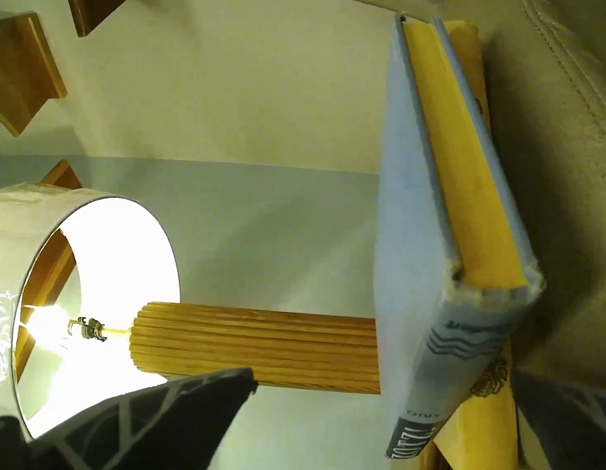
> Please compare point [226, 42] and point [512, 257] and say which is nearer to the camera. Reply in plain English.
Closer: point [512, 257]
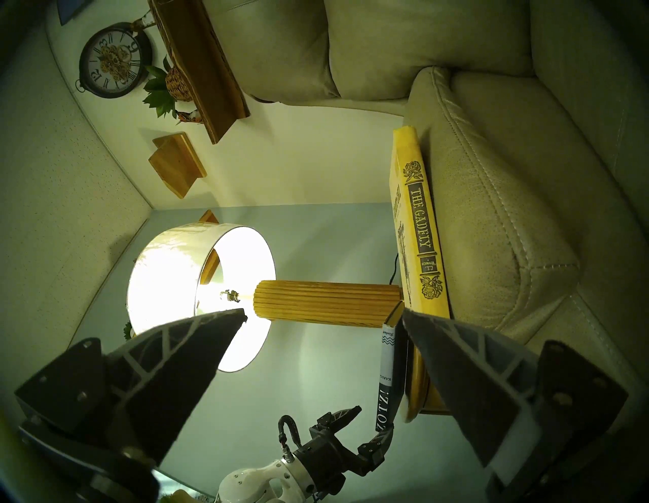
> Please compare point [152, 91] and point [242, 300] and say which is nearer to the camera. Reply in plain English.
Closer: point [242, 300]
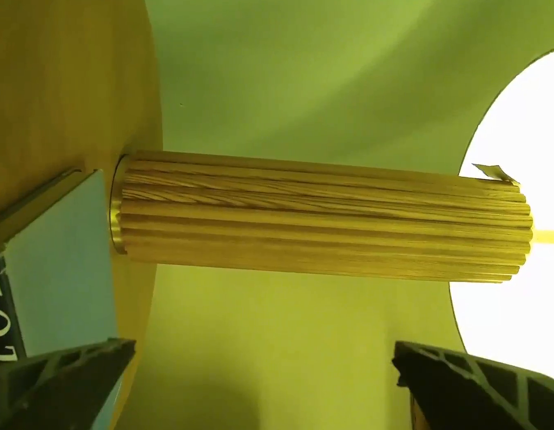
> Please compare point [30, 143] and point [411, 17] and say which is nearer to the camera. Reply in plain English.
Closer: point [30, 143]
